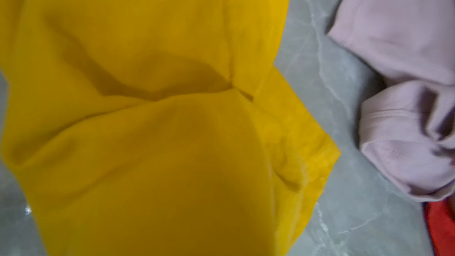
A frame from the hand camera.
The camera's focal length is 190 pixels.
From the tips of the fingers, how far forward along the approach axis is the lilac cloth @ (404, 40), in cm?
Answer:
12.3
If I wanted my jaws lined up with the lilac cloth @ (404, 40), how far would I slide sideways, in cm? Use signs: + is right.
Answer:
+18.6
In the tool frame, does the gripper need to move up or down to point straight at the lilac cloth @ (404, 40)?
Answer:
up
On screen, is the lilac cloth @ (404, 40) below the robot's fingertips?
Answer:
no
